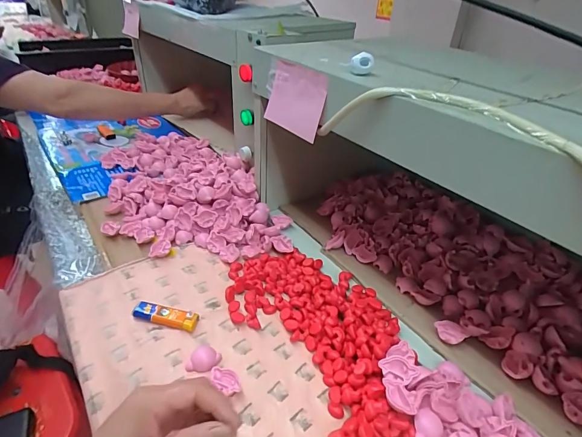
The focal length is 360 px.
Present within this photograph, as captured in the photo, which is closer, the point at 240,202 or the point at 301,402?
the point at 301,402

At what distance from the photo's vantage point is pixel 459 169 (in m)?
0.315

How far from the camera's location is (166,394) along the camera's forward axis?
0.932 ft

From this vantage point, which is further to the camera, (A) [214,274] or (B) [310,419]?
(A) [214,274]

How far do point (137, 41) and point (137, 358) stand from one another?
1073 mm

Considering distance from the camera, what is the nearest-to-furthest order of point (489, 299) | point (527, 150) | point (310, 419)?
point (527, 150) < point (310, 419) < point (489, 299)

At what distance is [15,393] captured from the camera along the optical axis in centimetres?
61.7

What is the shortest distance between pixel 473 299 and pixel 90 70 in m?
1.572

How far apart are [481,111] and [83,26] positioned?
8.656 feet

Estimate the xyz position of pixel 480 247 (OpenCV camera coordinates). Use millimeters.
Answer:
(287, 44, 547)

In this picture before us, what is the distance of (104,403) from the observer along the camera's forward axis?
14.48 inches

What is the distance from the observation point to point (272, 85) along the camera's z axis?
0.481 meters

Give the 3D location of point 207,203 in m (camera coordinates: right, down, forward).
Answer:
(-0.139, -0.025, 0.600)

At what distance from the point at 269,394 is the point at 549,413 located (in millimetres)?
282

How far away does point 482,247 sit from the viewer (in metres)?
0.547

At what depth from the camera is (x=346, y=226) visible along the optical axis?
0.575 meters

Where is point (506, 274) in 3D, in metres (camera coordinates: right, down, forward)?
(0.299, 0.077, 0.501)

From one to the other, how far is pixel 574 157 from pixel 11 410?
81.8cm

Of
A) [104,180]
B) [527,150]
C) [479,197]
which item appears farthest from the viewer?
[104,180]

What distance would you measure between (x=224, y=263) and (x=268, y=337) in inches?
5.77

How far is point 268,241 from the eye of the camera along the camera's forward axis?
55.7cm

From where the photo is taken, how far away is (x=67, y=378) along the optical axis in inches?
25.93

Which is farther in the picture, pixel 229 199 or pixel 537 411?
pixel 229 199
